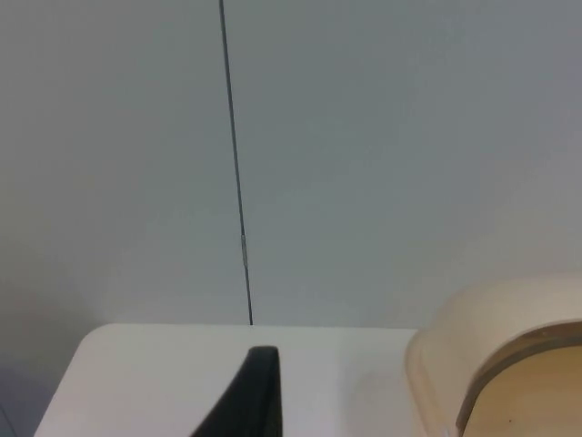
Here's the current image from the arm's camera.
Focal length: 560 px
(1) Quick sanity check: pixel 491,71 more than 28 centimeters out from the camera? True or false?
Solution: True.
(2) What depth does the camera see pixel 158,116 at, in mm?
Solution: 545 millimeters.
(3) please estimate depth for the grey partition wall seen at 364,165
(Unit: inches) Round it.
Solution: 22 inches.
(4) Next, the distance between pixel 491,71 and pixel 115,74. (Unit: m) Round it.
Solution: 0.34 meters.
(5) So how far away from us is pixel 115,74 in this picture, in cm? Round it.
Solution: 52 centimeters.
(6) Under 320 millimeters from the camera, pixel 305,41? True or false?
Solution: False.
